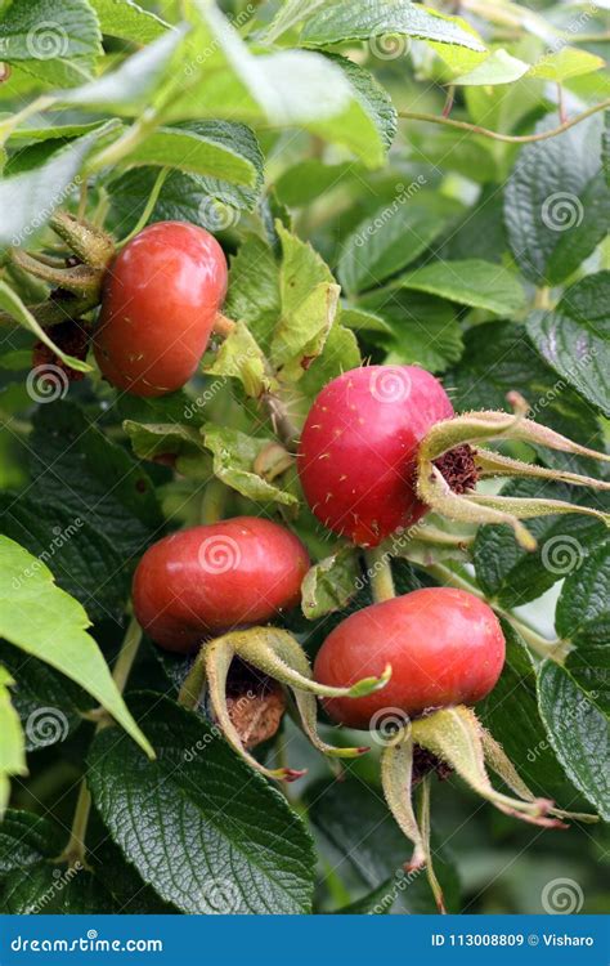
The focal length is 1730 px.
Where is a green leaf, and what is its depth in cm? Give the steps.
Position in the image: (201, 818)
Edge pixels: (101, 733), (306, 911)
Span in pixels = √((306 - 101)² + (911 - 733)²) = 271 px
Actual span ≈ 3.6 cm
Distance from the camera = focal length × actual span / span in pixels = 1730 × 3.6 / 271 = 23.0 cm
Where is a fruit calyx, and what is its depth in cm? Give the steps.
Position in the image: (277, 669)
Edge pixels: (194, 661), (367, 748)
Span in pixels = √((367 - 194)² + (748 - 661)²) = 194 px
Actual span ≈ 2.5 cm
Distance from the camera = focal length × actual span / span in pixels = 1730 × 2.5 / 194 = 22.3 cm
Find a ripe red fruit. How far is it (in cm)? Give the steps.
Position in the image: (416, 653)
Edge pixels: (315, 679), (501, 630)
Span in pixels = √((501 - 315)² + (679 - 630)²) = 192 px
Actual span ≈ 2.4 cm
Distance from the camera = focal length × actual span / span in pixels = 1730 × 2.4 / 192 = 21.6 cm
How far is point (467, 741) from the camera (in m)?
0.219
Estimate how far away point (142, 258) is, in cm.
22.5
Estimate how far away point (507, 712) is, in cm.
24.6
